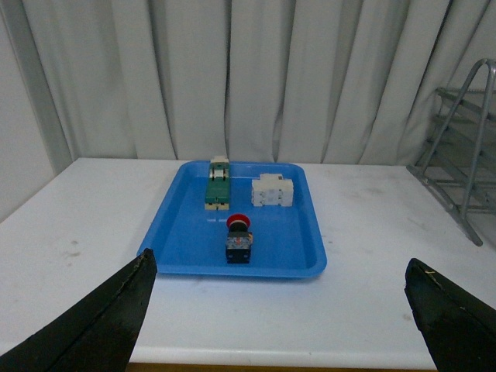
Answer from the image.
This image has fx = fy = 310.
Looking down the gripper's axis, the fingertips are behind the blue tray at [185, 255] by 28.4 cm.
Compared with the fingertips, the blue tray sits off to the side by 10.4 cm left.
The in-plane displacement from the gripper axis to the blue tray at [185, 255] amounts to 10.4 cm left and 25.4 cm down.
